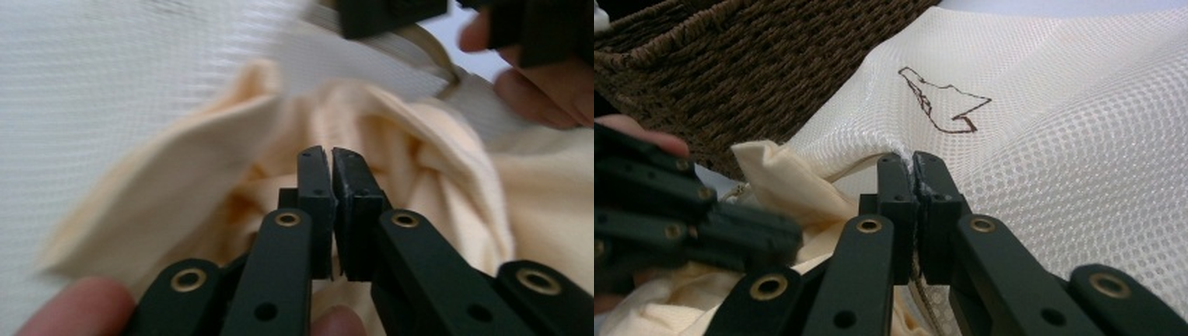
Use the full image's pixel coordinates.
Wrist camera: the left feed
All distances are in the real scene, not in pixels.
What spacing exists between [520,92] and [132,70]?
0.216 meters

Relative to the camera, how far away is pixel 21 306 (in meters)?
0.097

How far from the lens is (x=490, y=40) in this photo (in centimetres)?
14.7

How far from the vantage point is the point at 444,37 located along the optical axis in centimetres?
27.2

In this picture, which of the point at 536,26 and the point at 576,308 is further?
the point at 536,26

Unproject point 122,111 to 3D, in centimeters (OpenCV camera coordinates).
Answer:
(-9.3, -3.0, 16.1)

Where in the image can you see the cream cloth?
(393, 133)

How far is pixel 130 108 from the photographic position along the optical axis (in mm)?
163

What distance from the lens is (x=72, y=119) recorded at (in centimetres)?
15.2

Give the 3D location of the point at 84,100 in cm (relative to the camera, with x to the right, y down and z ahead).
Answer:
(-11.3, -3.6, 16.0)

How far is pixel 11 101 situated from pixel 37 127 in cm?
2.2

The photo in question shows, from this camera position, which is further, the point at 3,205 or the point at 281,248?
the point at 3,205

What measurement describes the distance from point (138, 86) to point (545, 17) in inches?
7.57

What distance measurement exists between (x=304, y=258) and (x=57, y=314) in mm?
44

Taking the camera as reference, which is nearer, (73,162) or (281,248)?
(281,248)

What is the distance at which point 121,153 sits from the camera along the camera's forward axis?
0.150m

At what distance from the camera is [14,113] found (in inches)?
5.79

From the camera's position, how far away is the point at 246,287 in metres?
0.055
